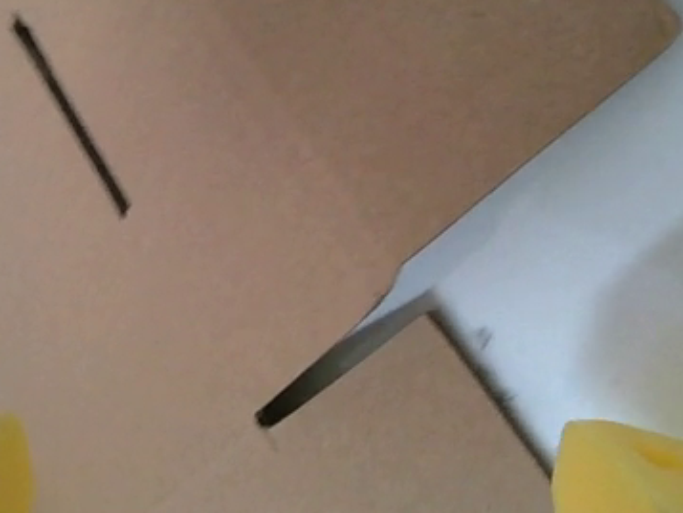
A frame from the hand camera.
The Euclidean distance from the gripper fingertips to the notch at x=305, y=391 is 0.061 meters.
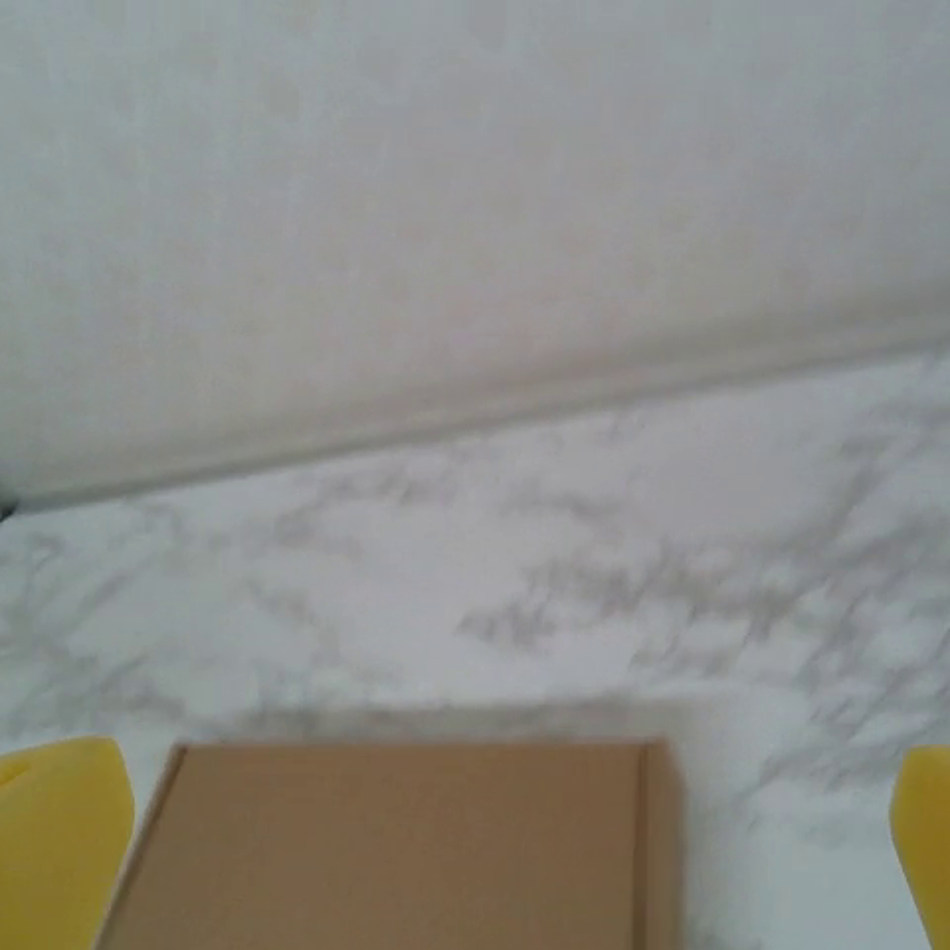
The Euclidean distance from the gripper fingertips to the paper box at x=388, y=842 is 0.306 meters.
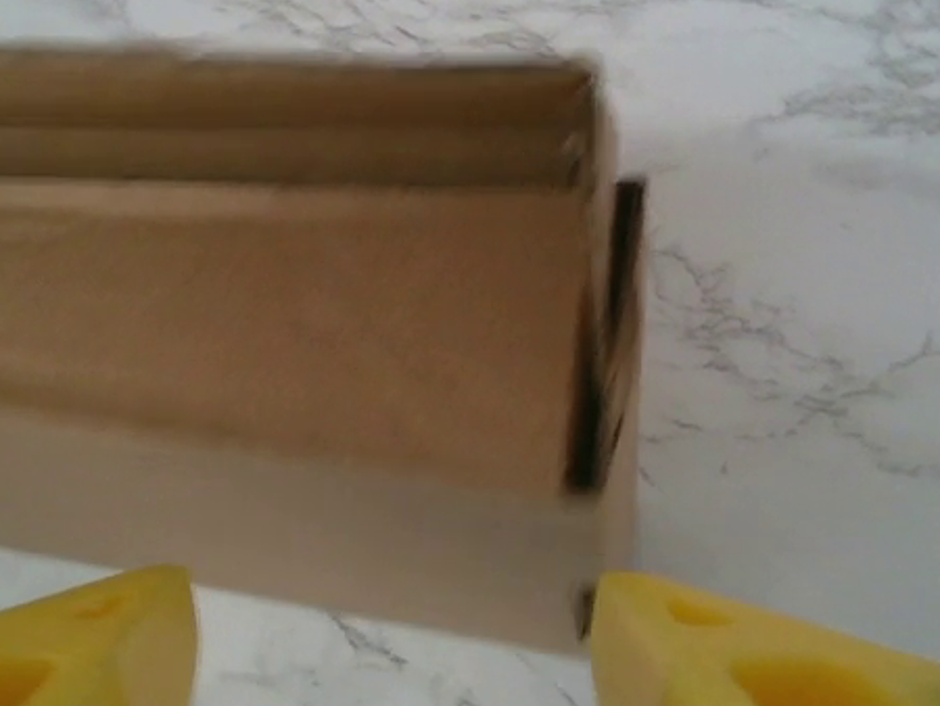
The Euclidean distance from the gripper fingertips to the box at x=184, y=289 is 0.067 meters.
